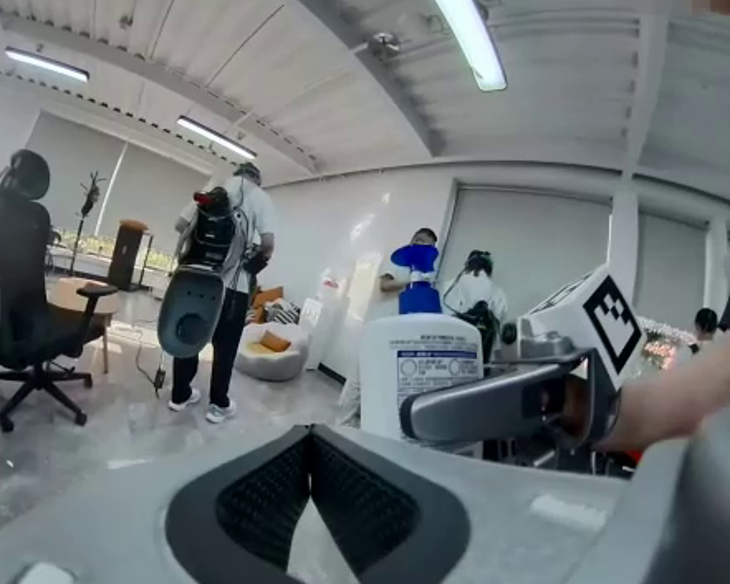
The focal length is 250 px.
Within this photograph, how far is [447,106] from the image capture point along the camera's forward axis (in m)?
1.99

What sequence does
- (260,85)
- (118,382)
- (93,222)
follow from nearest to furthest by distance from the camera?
1. (118,382)
2. (260,85)
3. (93,222)

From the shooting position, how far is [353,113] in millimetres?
2372

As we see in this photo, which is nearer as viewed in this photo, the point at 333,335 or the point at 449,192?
the point at 449,192

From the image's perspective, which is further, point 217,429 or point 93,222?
point 93,222

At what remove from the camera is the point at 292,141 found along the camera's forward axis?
10.280ft

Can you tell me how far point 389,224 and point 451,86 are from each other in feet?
5.00

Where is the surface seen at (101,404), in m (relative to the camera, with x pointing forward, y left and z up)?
(0.836, 1.432, -0.632)

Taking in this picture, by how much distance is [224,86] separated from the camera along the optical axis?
2.08 metres

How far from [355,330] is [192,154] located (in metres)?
4.21

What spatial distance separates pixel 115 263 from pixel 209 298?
3535mm

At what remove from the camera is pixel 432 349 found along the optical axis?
0.15m

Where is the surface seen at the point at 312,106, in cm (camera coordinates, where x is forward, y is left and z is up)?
(236.7, 50.0, 205.1)

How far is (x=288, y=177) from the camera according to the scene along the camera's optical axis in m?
3.98

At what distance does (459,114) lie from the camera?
2.05 m

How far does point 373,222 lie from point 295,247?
136.4 centimetres

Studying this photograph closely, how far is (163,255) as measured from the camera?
3585mm

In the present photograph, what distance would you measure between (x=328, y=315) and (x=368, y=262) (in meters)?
0.78

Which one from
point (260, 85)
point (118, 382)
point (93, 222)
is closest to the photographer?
point (118, 382)

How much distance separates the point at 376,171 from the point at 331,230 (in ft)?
3.25

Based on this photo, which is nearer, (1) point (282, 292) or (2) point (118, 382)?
(2) point (118, 382)

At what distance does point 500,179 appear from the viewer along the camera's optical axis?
7.612ft

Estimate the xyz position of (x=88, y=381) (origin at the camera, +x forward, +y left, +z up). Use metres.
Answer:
(0.866, 1.596, -0.526)
